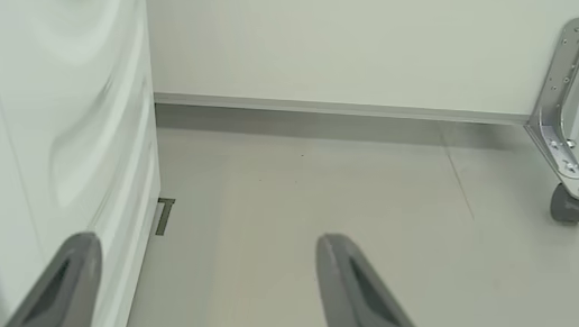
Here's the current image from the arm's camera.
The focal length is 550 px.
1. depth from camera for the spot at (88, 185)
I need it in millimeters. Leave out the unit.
409
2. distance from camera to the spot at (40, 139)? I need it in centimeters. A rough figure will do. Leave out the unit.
32
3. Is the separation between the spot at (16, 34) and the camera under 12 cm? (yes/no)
No.
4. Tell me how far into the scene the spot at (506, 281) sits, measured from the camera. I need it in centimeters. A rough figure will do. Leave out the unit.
71
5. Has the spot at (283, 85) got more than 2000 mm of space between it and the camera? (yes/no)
No.
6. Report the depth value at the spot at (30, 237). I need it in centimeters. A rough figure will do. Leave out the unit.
30
